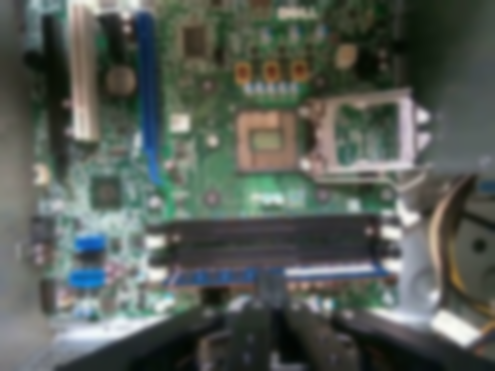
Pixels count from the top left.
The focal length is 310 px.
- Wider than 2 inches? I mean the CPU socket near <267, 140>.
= Nope.
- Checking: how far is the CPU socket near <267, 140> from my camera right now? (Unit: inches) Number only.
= 8.1
